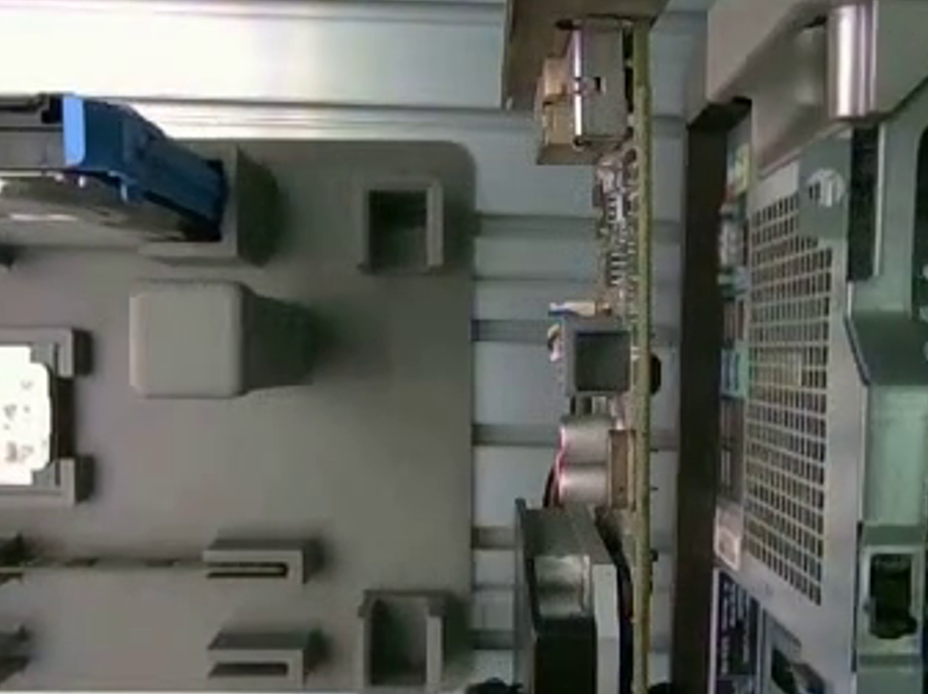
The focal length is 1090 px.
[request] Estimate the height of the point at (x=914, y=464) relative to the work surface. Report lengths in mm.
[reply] Approx. 167 millimetres
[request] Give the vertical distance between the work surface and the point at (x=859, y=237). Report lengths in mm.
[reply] Approx. 150 millimetres
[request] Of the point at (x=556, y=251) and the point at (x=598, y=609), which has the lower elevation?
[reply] The point at (x=556, y=251)
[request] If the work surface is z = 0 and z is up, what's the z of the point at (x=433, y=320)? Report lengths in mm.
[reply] Approx. 0 millimetres
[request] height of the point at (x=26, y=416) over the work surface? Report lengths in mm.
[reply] Approx. 23 millimetres
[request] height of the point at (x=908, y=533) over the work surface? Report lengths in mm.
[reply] Approx. 166 millimetres
